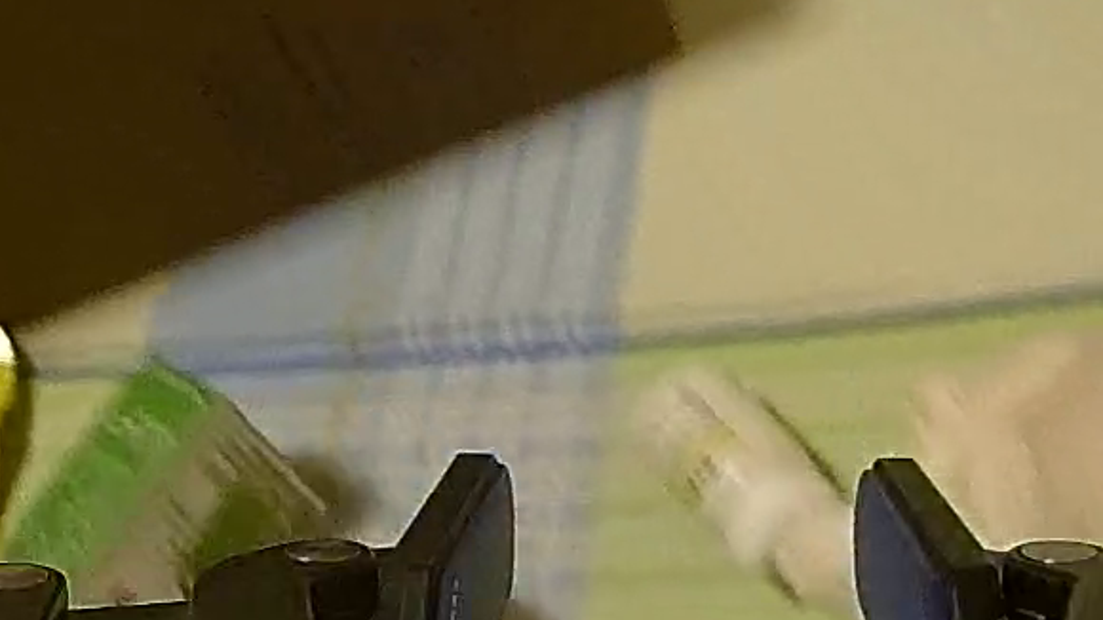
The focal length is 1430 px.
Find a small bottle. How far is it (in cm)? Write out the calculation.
Pixel: (710, 434)
Endpoints: (716, 526), (805, 450)
Size in pixels = √((805 - 716)² + (526 - 450)²) = 117 px
Physical size ≈ 2.5 cm
Depth = focal length × physical size / size in pixels = 1430 × 2.5 / 117 = 30.6 cm
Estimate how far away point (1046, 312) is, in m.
0.320
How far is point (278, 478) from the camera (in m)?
0.320
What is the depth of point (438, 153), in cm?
40.0
